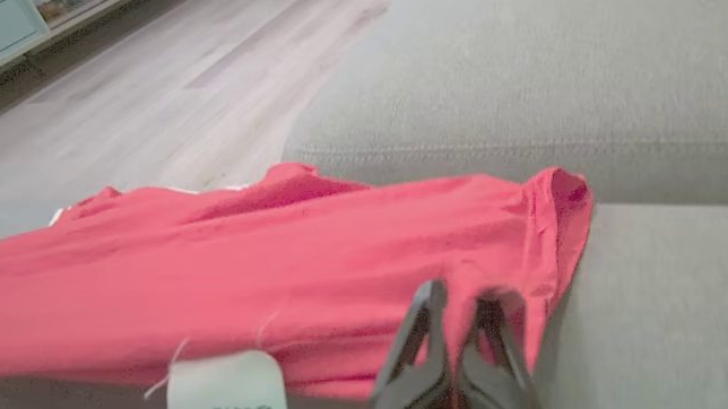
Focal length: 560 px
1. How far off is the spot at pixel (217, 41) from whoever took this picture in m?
2.20m.
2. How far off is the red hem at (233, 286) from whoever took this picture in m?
0.22m.
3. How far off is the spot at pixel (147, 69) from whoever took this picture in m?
2.16m.
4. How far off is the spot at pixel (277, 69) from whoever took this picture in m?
1.78m.
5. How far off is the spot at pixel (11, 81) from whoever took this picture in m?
2.52m.
